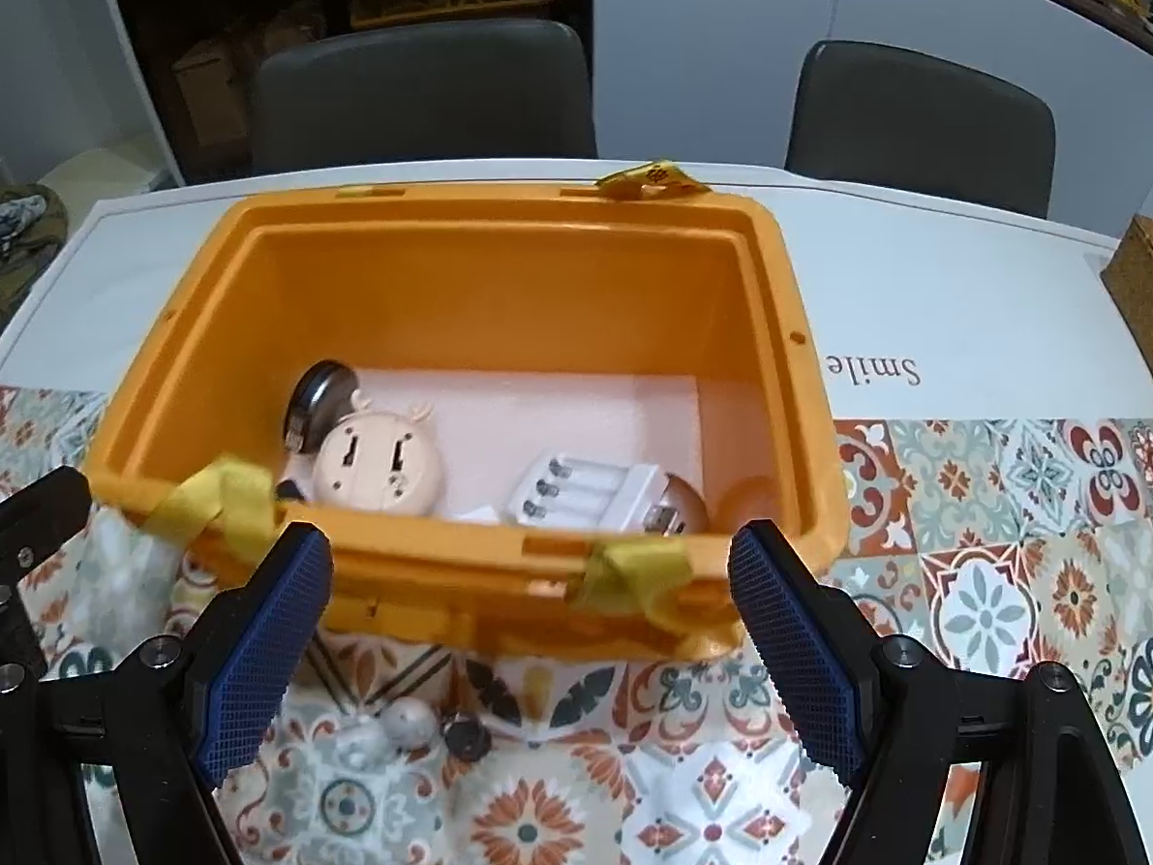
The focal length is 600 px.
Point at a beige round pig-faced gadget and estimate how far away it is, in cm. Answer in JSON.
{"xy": [378, 458], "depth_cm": 30.8}
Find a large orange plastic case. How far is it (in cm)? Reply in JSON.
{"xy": [501, 279], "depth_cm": 32.1}
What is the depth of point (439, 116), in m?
0.586
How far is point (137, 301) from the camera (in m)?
0.477
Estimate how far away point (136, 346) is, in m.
0.441
